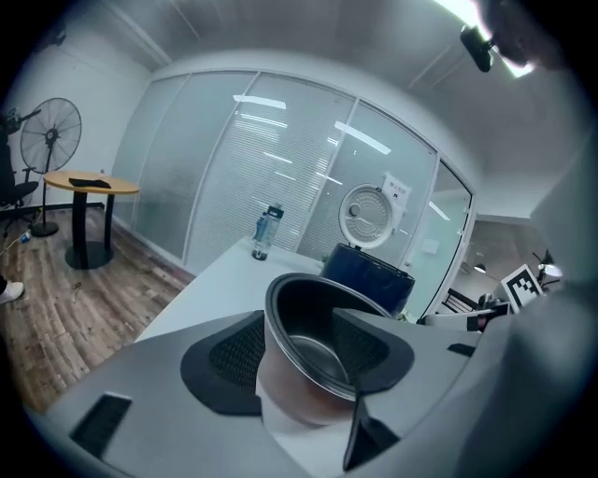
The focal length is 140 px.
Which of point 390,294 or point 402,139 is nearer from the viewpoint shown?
point 390,294

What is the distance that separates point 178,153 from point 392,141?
2201 millimetres

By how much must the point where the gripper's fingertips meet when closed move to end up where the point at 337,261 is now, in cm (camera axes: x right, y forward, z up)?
(10.4, 26.9, -0.4)

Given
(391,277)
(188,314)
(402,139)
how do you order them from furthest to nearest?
(402,139) → (391,277) → (188,314)

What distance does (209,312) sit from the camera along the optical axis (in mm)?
243

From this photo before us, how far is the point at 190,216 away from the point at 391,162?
205.0 centimetres

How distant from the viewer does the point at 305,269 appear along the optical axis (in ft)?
2.362

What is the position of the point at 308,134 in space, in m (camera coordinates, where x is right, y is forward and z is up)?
(0.103, 1.086, 0.949)

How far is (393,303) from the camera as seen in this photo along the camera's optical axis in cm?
30.2

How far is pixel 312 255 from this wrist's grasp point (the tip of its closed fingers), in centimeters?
117.8

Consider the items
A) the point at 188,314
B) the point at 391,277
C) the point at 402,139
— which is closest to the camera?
the point at 188,314

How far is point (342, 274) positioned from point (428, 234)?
181.2cm

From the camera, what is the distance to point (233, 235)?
124.8 cm

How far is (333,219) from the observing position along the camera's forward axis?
48.23 inches

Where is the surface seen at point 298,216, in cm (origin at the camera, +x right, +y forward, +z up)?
(1.1, 121.5, 21.7)

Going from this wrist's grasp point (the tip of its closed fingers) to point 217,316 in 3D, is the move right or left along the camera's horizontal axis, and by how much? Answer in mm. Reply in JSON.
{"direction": "left", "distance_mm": 168}

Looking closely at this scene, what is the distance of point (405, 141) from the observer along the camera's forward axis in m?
1.065

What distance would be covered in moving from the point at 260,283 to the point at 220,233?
3.412 feet

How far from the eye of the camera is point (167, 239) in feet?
4.116

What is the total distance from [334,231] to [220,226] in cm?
106.7

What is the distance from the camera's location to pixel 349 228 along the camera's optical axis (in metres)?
0.538

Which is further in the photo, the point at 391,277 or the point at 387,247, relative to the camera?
the point at 387,247

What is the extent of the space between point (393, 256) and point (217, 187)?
1.863 m

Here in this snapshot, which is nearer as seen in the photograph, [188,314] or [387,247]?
[188,314]

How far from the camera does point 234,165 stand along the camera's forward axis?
1136 mm

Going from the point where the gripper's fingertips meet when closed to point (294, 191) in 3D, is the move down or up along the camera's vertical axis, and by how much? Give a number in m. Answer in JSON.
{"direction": "up", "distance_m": 0.478}

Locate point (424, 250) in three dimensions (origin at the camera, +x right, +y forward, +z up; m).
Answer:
(1.826, 1.624, -0.138)
